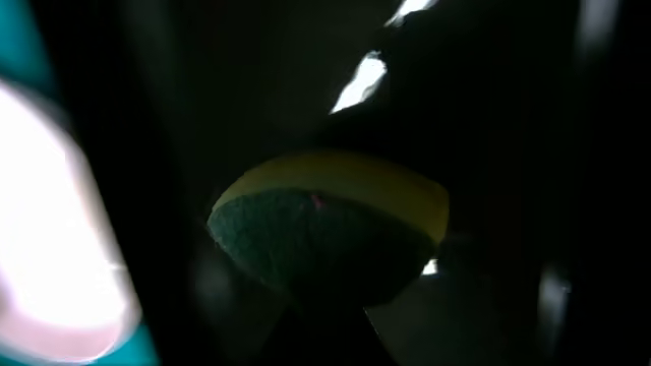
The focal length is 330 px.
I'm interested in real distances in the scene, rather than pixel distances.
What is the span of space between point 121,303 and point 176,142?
0.113 m

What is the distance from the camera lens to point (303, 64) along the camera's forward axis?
12.3 cm

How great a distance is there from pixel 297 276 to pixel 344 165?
0.104 feet

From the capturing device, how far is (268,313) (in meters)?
0.172

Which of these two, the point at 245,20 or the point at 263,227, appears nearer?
the point at 263,227

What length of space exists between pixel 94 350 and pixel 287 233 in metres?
0.222

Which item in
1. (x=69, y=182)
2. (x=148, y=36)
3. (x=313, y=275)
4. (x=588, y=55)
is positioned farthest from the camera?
(x=69, y=182)

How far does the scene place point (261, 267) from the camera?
0.083 m

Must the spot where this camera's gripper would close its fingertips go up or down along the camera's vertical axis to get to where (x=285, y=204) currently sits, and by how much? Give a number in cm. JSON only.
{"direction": "up", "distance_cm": 2.9}

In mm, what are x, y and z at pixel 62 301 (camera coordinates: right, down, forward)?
(-167, 77, 210)

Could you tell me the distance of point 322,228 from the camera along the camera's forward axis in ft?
0.252

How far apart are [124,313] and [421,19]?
21.8 cm

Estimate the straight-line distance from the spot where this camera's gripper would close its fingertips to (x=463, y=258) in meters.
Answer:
0.072

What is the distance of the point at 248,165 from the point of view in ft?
0.470

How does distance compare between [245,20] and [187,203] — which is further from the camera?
[187,203]

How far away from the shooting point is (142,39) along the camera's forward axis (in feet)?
0.437

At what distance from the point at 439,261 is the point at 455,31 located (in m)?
0.090

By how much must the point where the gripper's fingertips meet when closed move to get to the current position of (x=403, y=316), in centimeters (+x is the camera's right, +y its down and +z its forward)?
(3.8, 2.8, 5.9)

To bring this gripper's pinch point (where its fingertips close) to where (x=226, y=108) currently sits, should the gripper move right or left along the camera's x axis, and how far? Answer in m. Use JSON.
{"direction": "left", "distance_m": 0.040}

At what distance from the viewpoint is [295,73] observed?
12.5 centimetres

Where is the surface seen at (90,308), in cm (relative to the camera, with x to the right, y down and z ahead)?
(-14.6, 8.0, 20.5)

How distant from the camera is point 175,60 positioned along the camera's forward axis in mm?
135

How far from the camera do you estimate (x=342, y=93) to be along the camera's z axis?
12.4cm

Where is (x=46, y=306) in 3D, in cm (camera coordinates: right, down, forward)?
(-18.3, 8.3, 21.7)

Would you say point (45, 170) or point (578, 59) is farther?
point (45, 170)

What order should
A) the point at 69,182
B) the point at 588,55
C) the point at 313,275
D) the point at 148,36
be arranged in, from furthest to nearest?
1. the point at 69,182
2. the point at 148,36
3. the point at 588,55
4. the point at 313,275
